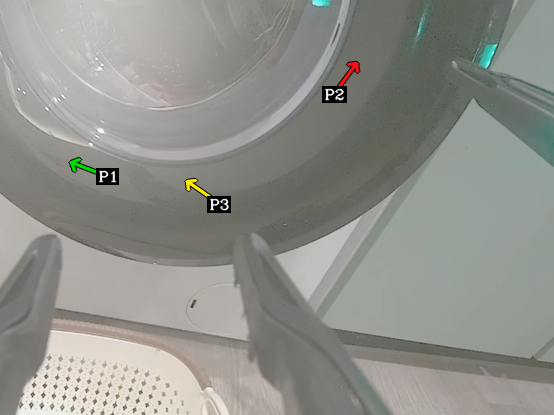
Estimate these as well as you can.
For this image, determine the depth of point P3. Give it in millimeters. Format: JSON {"value_mm": 466}
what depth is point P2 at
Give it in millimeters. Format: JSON {"value_mm": 431}
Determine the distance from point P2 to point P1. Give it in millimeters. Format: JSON {"value_mm": 296}
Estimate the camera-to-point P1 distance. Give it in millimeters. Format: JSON {"value_mm": 434}
